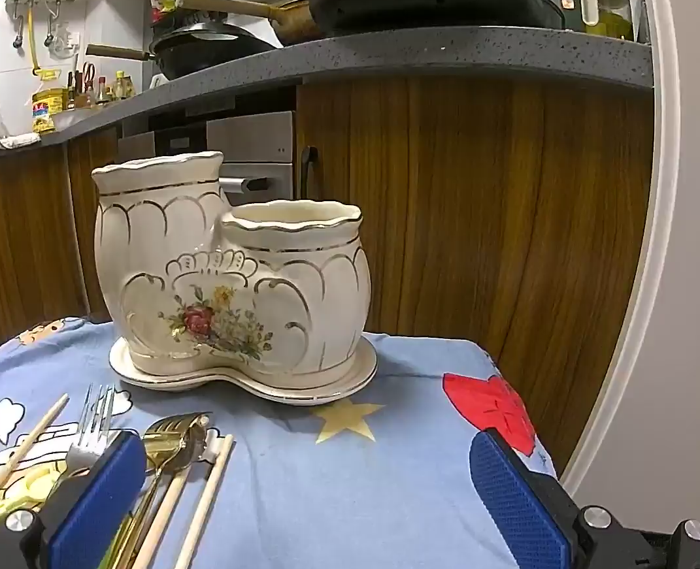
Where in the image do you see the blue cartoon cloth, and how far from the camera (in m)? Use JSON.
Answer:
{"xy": [342, 517], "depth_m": 0.163}

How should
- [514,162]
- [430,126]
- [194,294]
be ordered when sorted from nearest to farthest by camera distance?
[194,294]
[514,162]
[430,126]

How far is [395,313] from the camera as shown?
19.74 inches

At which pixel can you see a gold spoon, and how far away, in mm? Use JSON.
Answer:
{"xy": [172, 439], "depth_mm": 182}

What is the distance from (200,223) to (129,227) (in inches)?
1.58

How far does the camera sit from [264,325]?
20.5 centimetres

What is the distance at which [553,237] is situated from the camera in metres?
0.363

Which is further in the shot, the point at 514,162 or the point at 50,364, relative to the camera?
the point at 514,162

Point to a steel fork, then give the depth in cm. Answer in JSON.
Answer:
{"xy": [92, 429], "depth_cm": 20.0}

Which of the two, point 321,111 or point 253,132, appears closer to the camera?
point 321,111

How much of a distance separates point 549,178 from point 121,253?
36.5 centimetres

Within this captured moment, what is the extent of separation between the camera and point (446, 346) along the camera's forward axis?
32.5 centimetres

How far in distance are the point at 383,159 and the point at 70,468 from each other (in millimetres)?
426

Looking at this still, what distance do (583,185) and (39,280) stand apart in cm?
147.9

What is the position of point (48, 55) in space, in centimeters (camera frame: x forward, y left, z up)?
(121.9, 130.9, 110.6)

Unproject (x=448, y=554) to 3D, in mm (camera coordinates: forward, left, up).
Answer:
(143, -46, -115)

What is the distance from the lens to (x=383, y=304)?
1.669 feet

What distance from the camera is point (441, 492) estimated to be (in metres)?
0.179

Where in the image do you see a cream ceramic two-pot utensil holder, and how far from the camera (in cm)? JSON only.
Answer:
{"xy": [231, 282], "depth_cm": 20.6}

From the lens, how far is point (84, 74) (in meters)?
1.283

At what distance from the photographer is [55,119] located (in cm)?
117.7
